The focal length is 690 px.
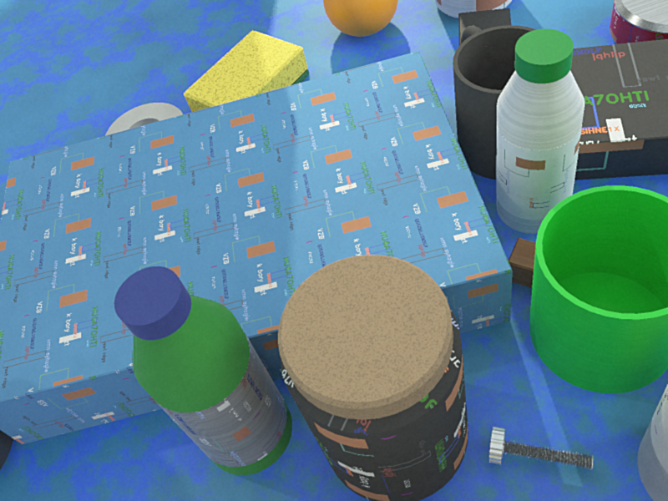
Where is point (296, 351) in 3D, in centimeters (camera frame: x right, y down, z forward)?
(-1.6, 4.3, 29.5)

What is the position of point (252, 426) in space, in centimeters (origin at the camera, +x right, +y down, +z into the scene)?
(-4.3, 9.2, 36.1)

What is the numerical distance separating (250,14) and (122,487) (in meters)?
0.460

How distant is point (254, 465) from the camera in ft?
1.284

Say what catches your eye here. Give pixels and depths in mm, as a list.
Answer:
- bolt (533,452): 366 mm
- jar (378,375): 281 mm
- box (230,229): 439 mm
- sponge (249,72): 573 mm

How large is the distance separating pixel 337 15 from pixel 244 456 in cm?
38.2

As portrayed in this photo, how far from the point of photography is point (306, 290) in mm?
313

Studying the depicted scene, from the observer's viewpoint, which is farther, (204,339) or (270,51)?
(270,51)

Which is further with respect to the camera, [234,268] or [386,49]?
[386,49]

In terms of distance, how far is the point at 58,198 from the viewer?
486 mm

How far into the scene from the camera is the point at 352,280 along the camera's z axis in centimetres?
31.1

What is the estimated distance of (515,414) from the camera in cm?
39.2

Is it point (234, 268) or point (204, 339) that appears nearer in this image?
point (204, 339)

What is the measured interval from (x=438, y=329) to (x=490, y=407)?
0.433ft

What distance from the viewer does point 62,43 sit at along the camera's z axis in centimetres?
70.7

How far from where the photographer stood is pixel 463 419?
0.344 meters

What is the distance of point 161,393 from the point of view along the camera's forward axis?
0.317 metres

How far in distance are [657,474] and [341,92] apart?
31.5 centimetres
